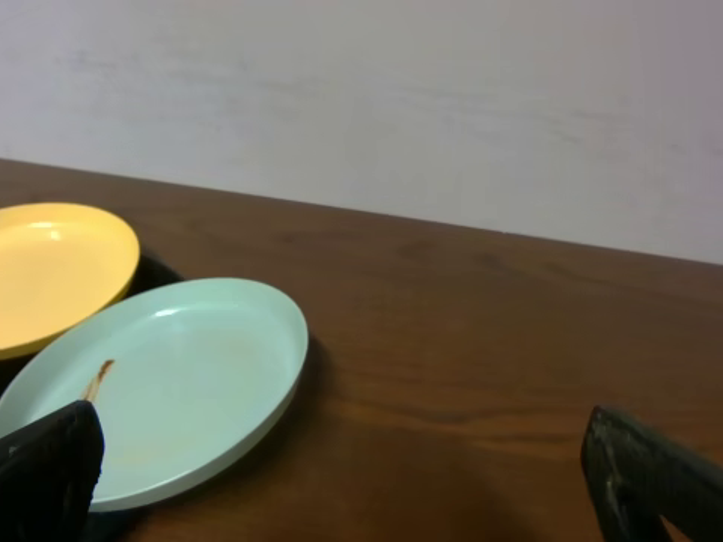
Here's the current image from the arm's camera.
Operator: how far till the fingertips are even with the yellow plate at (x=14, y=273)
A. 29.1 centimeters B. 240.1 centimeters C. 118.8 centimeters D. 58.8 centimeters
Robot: A
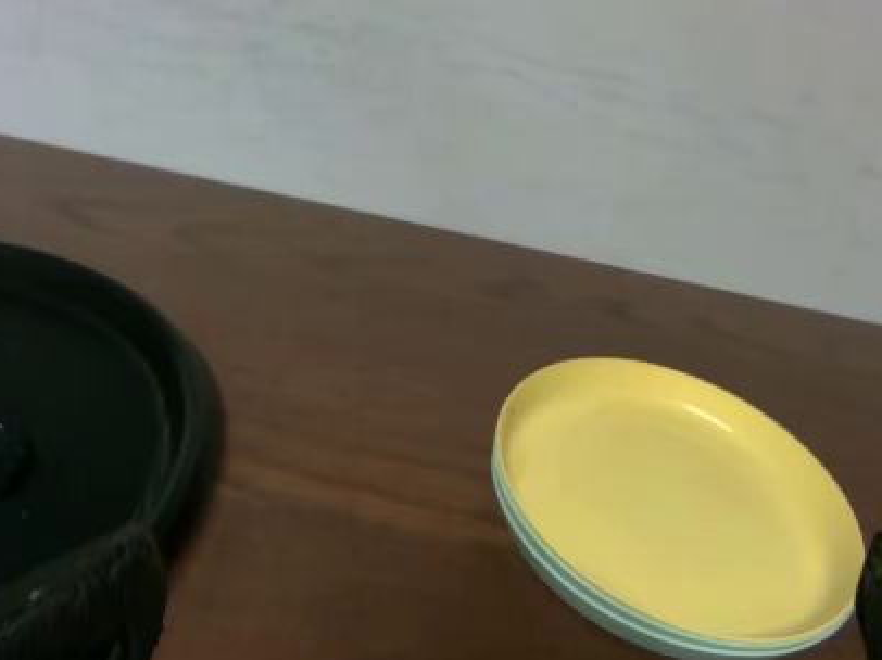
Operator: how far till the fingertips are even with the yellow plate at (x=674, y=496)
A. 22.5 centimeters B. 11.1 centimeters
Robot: A
